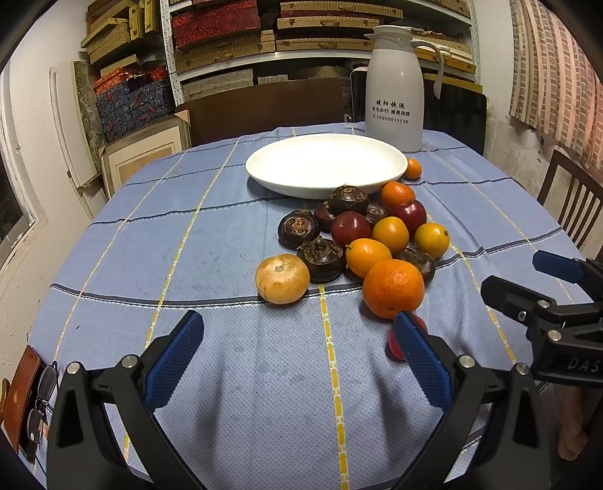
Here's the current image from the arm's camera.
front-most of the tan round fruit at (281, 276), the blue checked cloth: The blue checked cloth
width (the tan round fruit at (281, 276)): 0.043 meters
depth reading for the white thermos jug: 0.344 meters
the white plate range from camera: 0.382 meters
